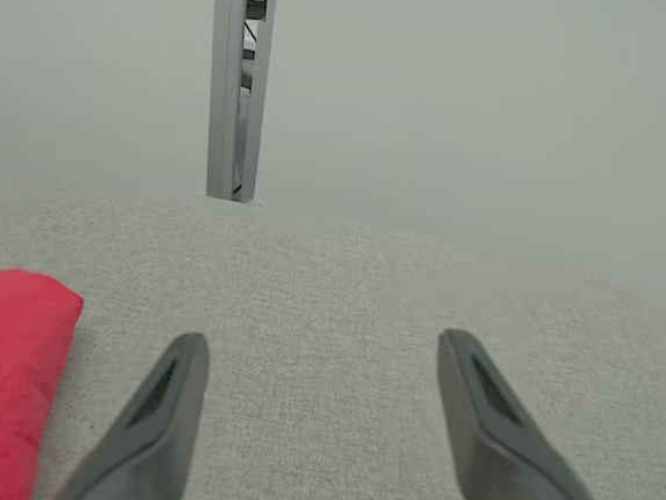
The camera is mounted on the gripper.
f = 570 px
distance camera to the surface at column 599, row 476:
10.5 in
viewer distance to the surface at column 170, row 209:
15.4 in
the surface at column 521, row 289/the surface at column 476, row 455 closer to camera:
the surface at column 476, row 455
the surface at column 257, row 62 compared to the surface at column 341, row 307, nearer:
the surface at column 341, row 307
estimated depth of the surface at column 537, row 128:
23.4 in
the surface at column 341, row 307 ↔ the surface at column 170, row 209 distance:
5.8 in
